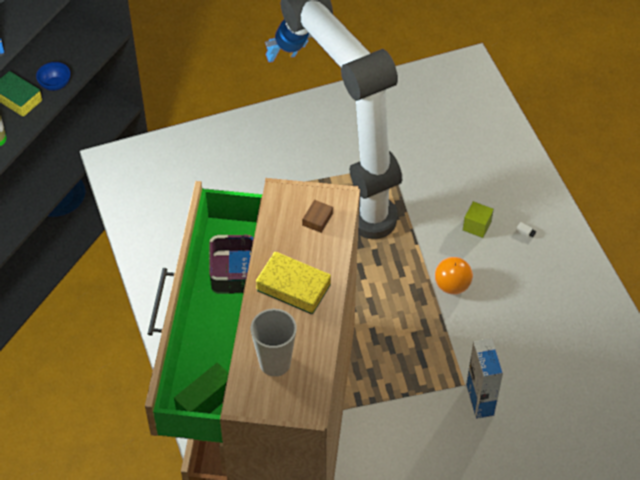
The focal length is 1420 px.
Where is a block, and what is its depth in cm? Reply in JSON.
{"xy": [204, 392], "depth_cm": 247.4}
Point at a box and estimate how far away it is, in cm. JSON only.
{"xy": [484, 378], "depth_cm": 278.7}
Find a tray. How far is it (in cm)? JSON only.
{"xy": [229, 263], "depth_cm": 270.1}
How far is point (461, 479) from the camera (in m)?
2.841
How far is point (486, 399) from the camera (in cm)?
286.0
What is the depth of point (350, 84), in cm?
286.8
